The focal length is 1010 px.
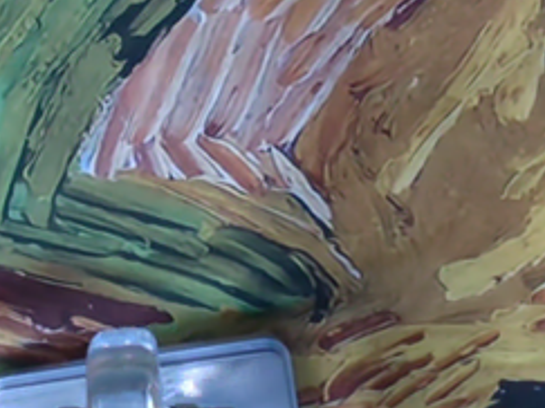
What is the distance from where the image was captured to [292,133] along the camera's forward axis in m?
0.352

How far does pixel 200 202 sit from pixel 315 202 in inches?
1.56

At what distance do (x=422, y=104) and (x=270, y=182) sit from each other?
0.059m

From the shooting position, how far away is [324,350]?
362mm

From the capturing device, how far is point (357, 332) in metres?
0.363

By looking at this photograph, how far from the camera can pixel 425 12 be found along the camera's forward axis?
1.155 feet

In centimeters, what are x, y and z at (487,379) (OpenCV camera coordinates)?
(7.4, 6.1, 37.1)

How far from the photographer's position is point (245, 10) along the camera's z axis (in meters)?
0.344

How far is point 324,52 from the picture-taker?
1.146ft

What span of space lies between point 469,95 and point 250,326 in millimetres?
110

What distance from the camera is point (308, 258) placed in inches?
14.04

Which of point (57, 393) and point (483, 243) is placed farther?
point (483, 243)

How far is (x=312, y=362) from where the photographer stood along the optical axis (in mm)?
362

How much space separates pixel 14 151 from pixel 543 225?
18.5 cm

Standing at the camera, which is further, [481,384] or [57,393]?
[481,384]

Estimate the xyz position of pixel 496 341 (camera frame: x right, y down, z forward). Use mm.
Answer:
(77, 48, 369)

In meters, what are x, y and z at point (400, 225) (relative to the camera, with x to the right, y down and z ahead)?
(0.044, 0.007, 0.360)

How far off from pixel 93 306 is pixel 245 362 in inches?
2.19

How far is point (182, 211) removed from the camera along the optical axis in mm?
350
